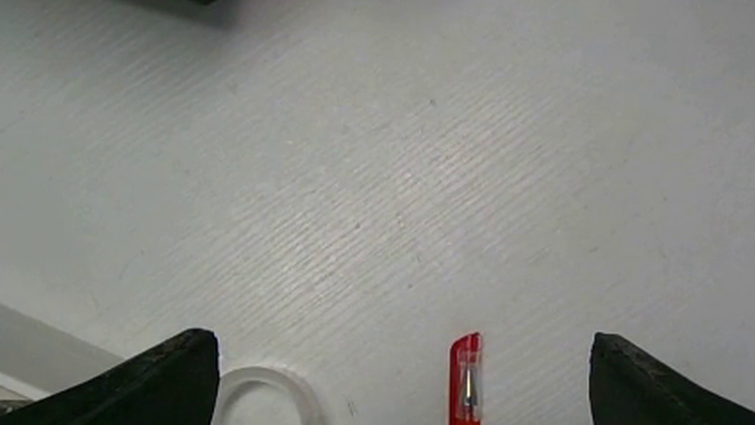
**Quick one: lateral offset from the jaws to the red pen @ [464, 404]? I need it in centimeters.**
right: 2

**How far past the fingertips, in the pointing direction, is the red pen @ [464, 404]? I need it in centimeters.**
6

